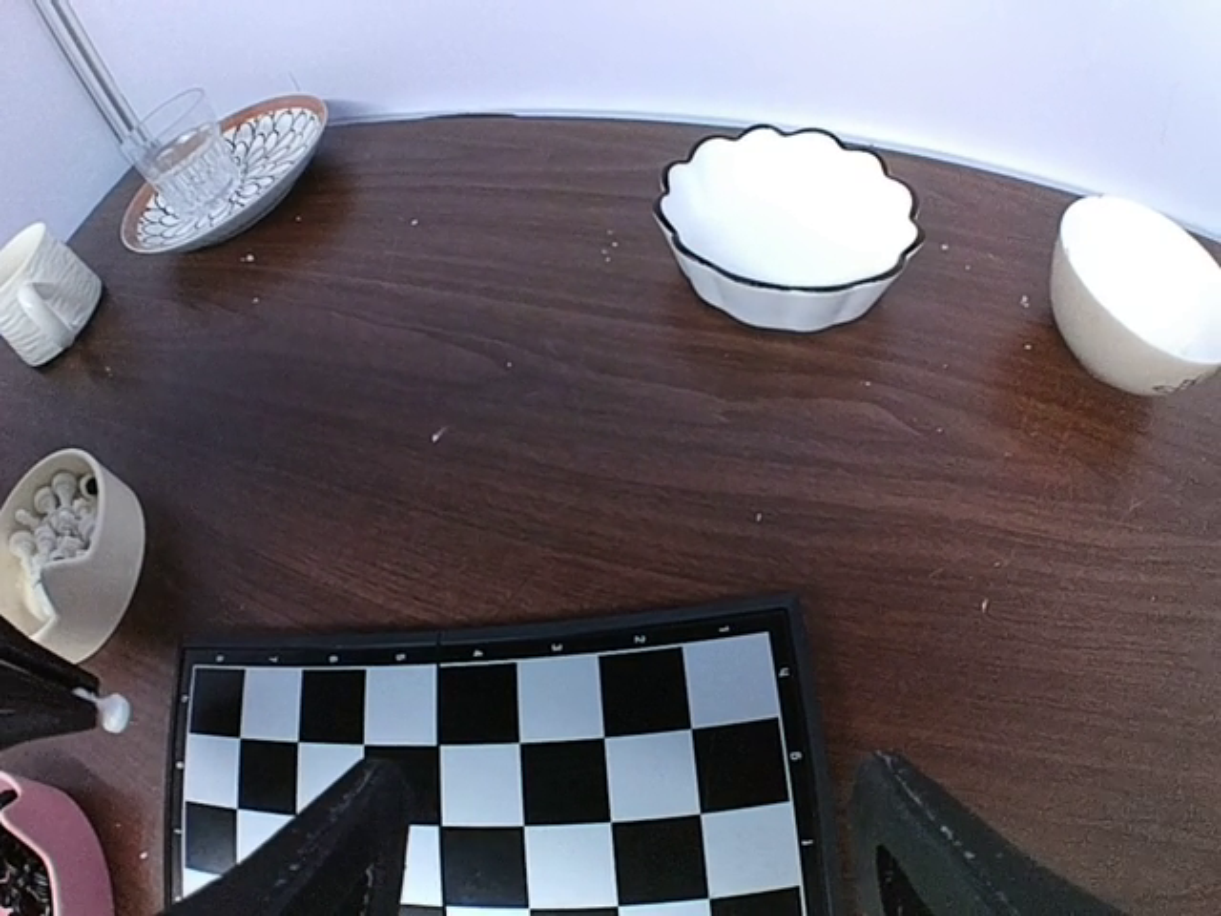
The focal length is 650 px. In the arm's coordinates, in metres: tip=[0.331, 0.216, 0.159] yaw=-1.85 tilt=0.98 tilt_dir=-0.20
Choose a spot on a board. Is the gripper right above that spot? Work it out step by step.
Board: pixel (617, 764)
Spot straight below the gripper: (675, 808)
Gap right in the image: about -0.020 m
Gap up in the image: about 0.017 m
Image right, in the arm's axes = (cos(yaw), sin(yaw)) = (cos(-1.85), sin(-1.85)) = (-0.276, -0.961)
Image up, in the arm's axes = (-sin(yaw), cos(yaw)) = (0.961, -0.276)
Move = gap right * image right + gap up * image up = -0.020 * (-0.276, -0.961) + 0.017 * (0.961, -0.276) = (0.022, 0.015) m
Goal = tip + move = (0.331, 0.216) + (0.022, 0.015) = (0.353, 0.231) m
Length of the move = sqrt(0.022^2 + 0.015^2) = 0.027 m
Lined up (within 0.02 m)? 0.027 >= 0.02, so no
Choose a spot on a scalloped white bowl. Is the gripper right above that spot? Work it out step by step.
Scalloped white bowl: pixel (790, 229)
Spot straight below the gripper: (675, 808)
Gap right in the image: about 0.081 m
Gap up in the image: about 0.291 m
Image right, in the arm's axes = (cos(yaw), sin(yaw)) = (cos(-1.85), sin(-1.85)) = (-0.276, -0.961)
Image up, in the arm's axes = (-sin(yaw), cos(yaw)) = (0.961, -0.276)
Move = gap right * image right + gap up * image up = 0.081 * (-0.276, -0.961) + 0.291 * (0.961, -0.276) = (0.257, -0.158) m
Goal = tip + move = (0.331, 0.216) + (0.257, -0.158) = (0.588, 0.058) m
Length of the move = sqrt(0.257^2 + (-0.158)^2) = 0.302 m
Lined up (within 0.02 m)? 0.302 >= 0.02, so no
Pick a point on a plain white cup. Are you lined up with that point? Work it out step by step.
Plain white cup: pixel (1134, 281)
Spot straight below the gripper: (675, 808)
Gap right in the image: about 0.284 m
Gap up in the image: about 0.230 m
Image right, in the arm's axes = (cos(yaw), sin(yaw)) = (cos(-1.85), sin(-1.85)) = (-0.276, -0.961)
Image up, in the arm's axes = (-sin(yaw), cos(yaw)) = (0.961, -0.276)
Move = gap right * image right + gap up * image up = 0.284 * (-0.276, -0.961) + 0.230 * (0.961, -0.276) = (0.143, -0.336) m
Goal = tip + move = (0.331, 0.216) + (0.143, -0.336) = (0.474, -0.120) m
Length of the move = sqrt(0.143^2 + (-0.336)^2) = 0.365 m
Lined up (within 0.02 m)? 0.365 >= 0.02, so no
